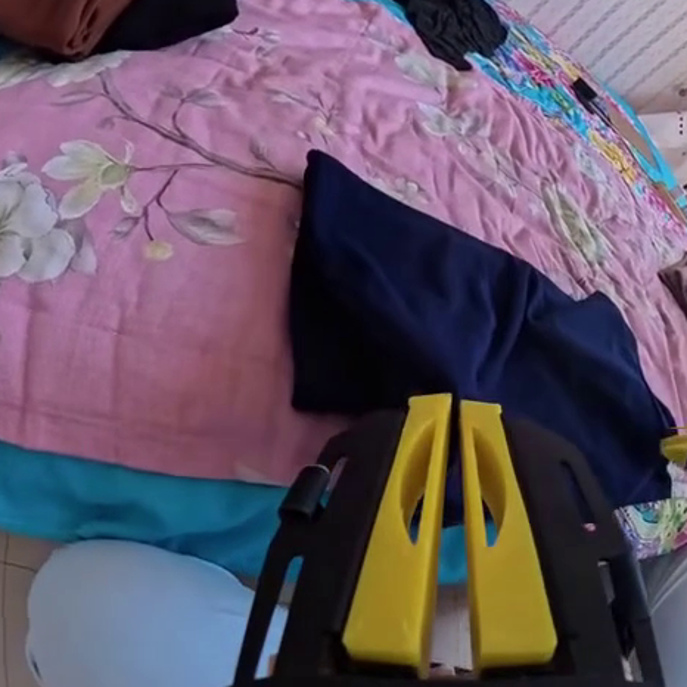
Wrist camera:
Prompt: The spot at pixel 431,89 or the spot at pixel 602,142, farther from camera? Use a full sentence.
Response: Between the spot at pixel 431,89 and the spot at pixel 602,142, the more distant from the lens is the spot at pixel 602,142.

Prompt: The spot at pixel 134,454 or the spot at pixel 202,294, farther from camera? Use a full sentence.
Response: Between the spot at pixel 134,454 and the spot at pixel 202,294, the more distant from the lens is the spot at pixel 202,294.

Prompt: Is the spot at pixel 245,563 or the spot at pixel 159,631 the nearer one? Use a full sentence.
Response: The spot at pixel 245,563 and the spot at pixel 159,631 differ in depth, and the closer of them is the spot at pixel 159,631.

